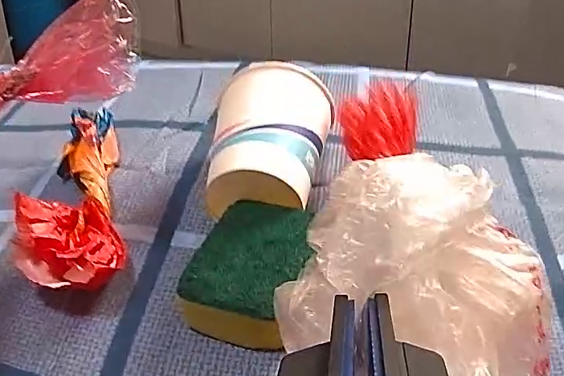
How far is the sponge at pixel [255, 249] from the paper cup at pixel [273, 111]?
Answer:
8.1 centimeters
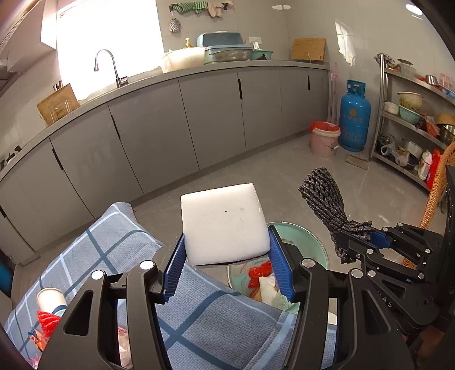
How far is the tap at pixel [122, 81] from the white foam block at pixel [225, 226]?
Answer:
145.9 centimeters
